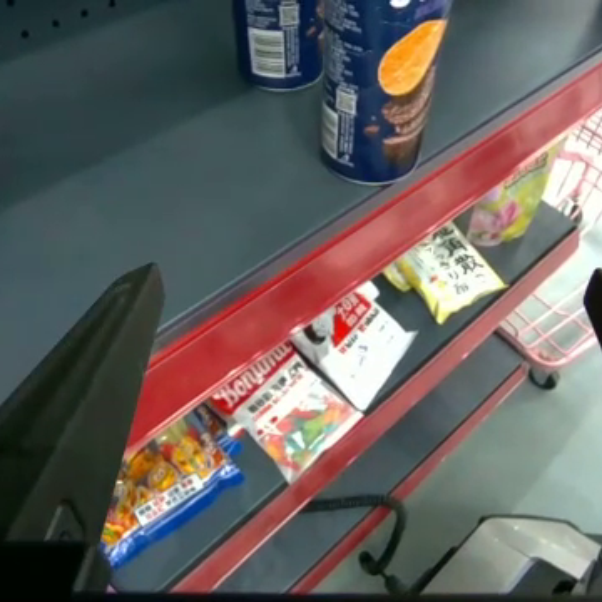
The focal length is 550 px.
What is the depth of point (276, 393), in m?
0.679
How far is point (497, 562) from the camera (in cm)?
91.6
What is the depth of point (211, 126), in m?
0.384
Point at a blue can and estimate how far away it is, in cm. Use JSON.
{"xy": [383, 32], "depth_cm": 28.3}
